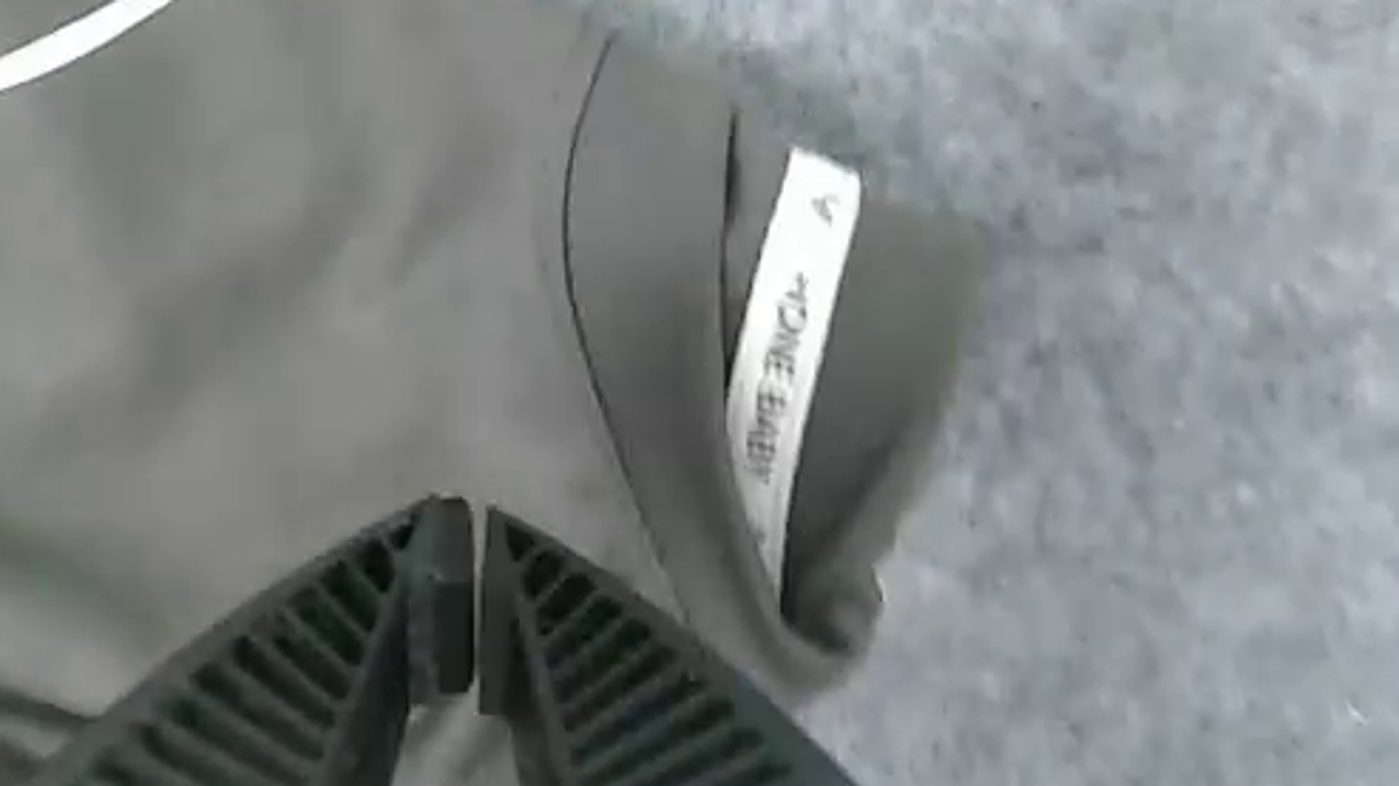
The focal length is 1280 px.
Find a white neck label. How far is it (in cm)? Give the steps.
Location: (787, 361)
Endpoints: (748, 527), (821, 156)
Size in the image = sqrt((821 - 748)^2 + (527 - 156)^2) = 378 px
Real size ≈ 5.4 cm
Distance from the camera = focal length * real size / size in the image = 1280 * 5.4 / 378 = 18.3 cm
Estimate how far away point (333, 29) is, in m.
0.176
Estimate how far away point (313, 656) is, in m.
0.110
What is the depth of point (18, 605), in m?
0.175
